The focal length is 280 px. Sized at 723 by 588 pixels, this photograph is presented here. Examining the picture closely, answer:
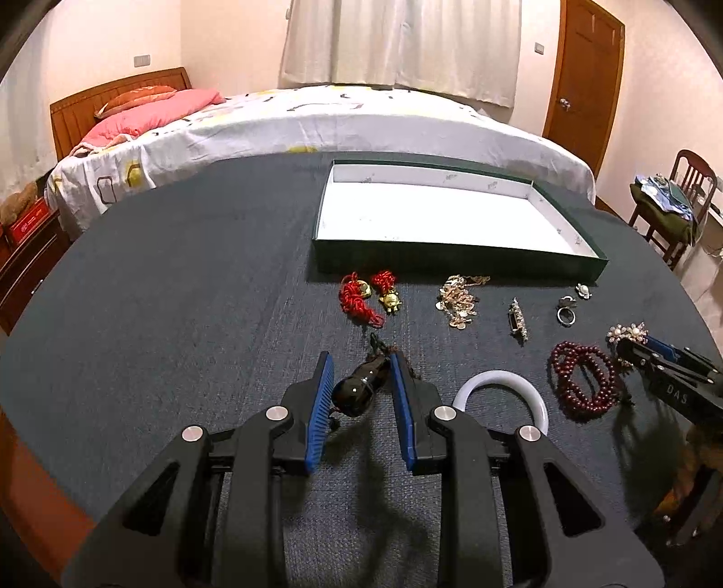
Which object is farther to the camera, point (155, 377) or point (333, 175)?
point (333, 175)

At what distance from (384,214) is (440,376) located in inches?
8.19

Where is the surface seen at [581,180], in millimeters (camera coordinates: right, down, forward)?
(644, -331, 579)

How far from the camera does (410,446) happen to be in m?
0.067

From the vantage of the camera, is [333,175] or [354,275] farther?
[333,175]

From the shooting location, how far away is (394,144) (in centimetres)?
58.1

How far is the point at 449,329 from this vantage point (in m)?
0.203

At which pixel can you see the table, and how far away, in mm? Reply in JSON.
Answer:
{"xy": [181, 294], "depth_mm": 217}

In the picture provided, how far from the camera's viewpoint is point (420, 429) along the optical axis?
7.2 cm

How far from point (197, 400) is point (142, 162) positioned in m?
0.823

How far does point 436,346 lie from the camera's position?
192 mm

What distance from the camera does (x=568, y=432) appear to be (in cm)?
13.6

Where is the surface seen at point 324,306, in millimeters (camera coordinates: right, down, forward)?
(-29, 9, 216)

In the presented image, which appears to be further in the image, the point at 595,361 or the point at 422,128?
the point at 422,128

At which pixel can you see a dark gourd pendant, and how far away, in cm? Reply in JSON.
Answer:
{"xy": [360, 389], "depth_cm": 11.3}

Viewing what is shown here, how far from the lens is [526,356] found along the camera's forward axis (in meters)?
0.184

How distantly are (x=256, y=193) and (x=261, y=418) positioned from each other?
0.361m

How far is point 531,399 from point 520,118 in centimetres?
234.8

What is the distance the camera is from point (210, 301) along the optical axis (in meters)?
0.213
